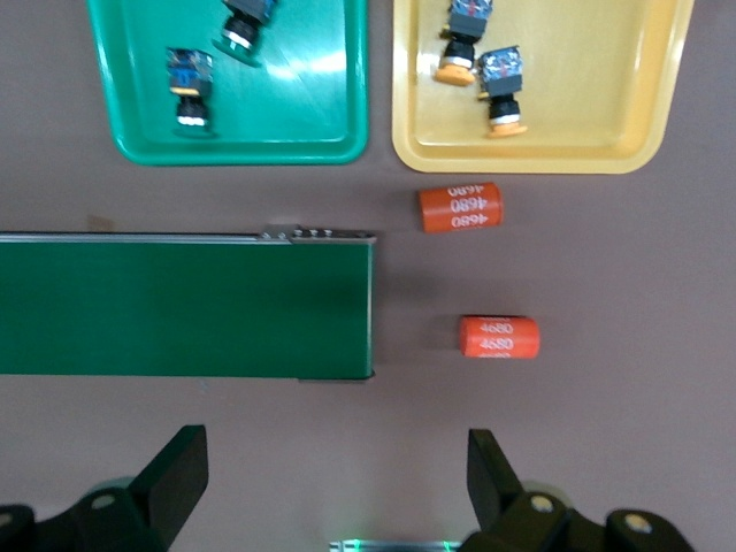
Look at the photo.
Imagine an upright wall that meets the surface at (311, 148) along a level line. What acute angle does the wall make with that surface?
33 deg
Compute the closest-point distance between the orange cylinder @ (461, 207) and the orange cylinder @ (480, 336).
11 centimeters
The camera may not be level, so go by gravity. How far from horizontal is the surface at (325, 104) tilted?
0 deg
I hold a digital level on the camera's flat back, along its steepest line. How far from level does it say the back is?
20 deg
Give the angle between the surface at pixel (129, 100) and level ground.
57 deg
